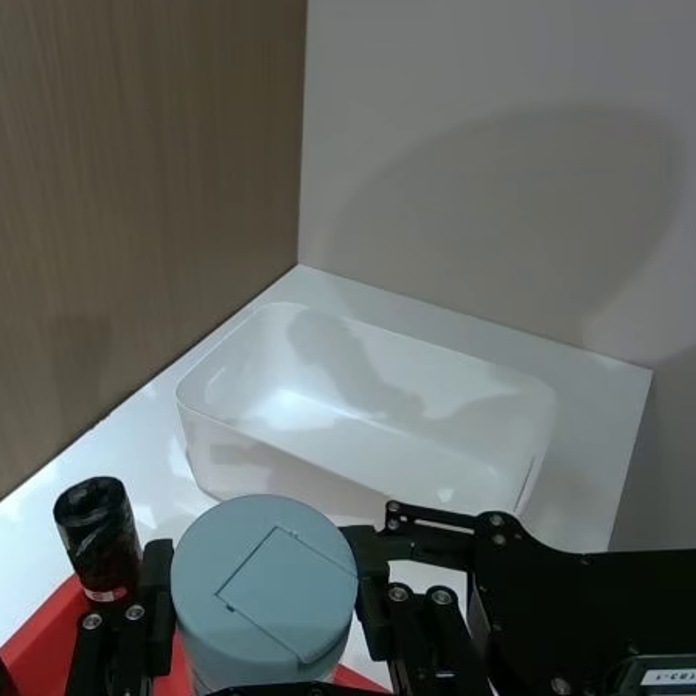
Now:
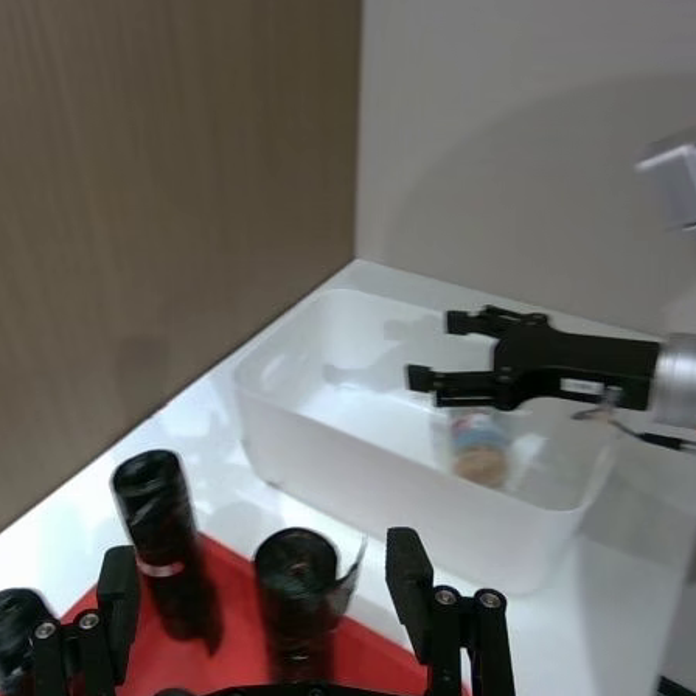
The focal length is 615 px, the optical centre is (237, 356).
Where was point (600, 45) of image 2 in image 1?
[531, 72]
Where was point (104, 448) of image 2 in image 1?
[44, 461]
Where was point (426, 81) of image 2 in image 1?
[368, 94]
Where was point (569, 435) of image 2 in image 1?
[498, 446]
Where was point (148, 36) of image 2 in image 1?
[91, 45]
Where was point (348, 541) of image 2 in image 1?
hidden
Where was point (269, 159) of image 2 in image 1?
[213, 168]
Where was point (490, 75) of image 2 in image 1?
[429, 92]
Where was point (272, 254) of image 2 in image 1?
[215, 261]
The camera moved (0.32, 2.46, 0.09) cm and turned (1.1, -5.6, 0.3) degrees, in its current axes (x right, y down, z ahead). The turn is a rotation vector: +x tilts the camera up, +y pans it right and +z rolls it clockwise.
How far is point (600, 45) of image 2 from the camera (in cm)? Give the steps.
Same point in image 1: (531, 72)
Lens distortion: small
With the camera's turn undone = (531, 72) rotated by (-1.1, 5.6, -0.3) degrees = (604, 70)
Parallax in y = 70 - 45 = 25 px
Pixels from centre = 70 - 356 = -286 px
Depth = (focal length × move down - pixels from centre × move ahead) / parallax = (615 × 2.46 - (-286) × 0.09) / 25 = (1512.9 - (-25.74)) / 25 = 1538.64 / 25 = 61.5 cm
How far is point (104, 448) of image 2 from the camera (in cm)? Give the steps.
Same point in image 1: (44, 461)
Lens distortion: small
With the camera's turn undone = (44, 461) rotated by (-1.1, 5.6, -0.3) degrees = (108, 471)
Parallax in y = 471 - 448 = 23 px
Pixels from centre = 471 - 356 = 115 px
Depth = (focal length × move down - pixels from centre × move ahead) / parallax = (615 × 2.46 - 115 × 0.09) / 23 = (1512.9 - 10.35) / 23 = 1502.55 / 23 = 65.3 cm
